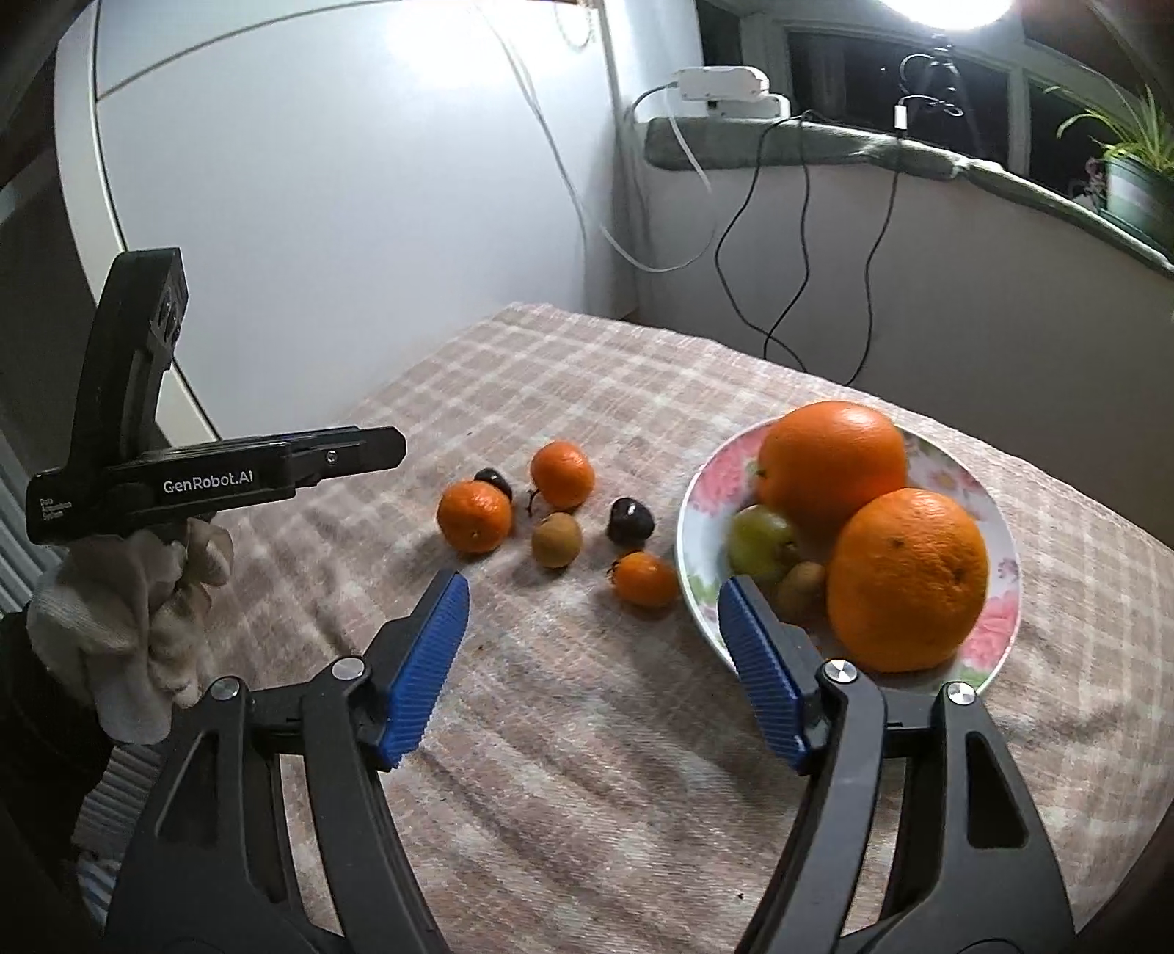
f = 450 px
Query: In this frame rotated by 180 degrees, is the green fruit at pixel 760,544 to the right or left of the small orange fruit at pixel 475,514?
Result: Left.
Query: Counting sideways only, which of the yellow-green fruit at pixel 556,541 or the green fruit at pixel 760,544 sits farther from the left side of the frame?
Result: The green fruit.
